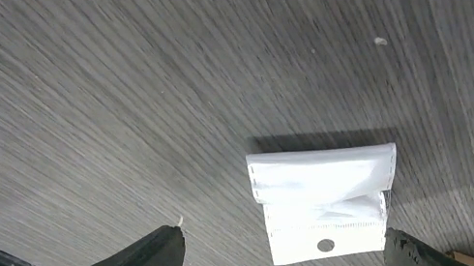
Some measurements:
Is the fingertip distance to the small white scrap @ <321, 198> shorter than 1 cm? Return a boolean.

False

